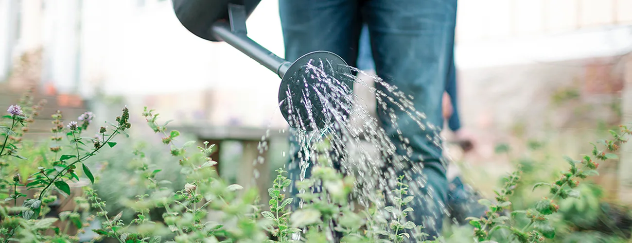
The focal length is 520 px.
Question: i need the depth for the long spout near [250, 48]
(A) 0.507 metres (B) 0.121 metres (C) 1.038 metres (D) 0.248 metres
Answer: (C)

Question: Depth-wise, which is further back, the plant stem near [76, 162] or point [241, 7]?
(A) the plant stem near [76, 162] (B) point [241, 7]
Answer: (B)

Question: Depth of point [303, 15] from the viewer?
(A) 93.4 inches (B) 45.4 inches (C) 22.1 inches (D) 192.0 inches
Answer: (B)

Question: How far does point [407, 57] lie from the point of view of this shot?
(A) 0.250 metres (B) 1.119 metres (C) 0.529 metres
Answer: (B)

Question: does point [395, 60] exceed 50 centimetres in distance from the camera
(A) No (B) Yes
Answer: (B)

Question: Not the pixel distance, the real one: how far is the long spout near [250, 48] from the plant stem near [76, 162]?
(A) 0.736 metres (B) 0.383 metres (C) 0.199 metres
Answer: (B)

